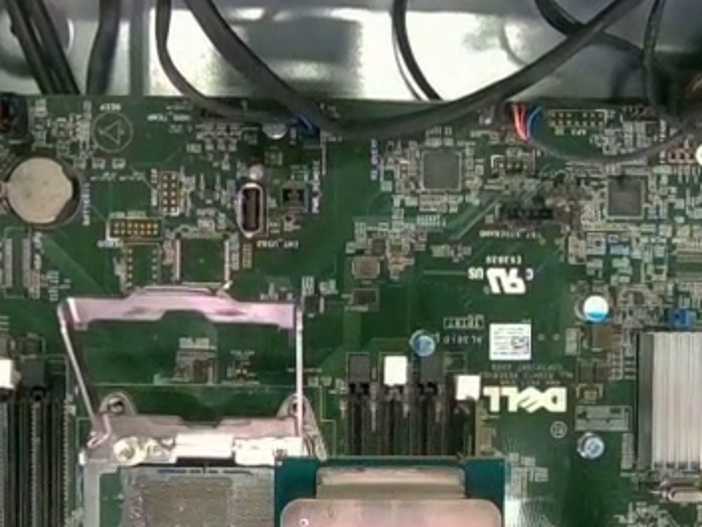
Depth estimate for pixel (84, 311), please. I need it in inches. around 9.6 in
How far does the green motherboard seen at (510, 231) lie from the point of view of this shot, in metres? around 0.249 m
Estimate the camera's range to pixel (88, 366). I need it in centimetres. around 24.5 cm
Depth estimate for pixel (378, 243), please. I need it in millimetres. around 248 mm
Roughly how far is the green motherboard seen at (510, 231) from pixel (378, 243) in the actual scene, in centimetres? around 4.2 cm
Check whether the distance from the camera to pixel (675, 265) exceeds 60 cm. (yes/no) no
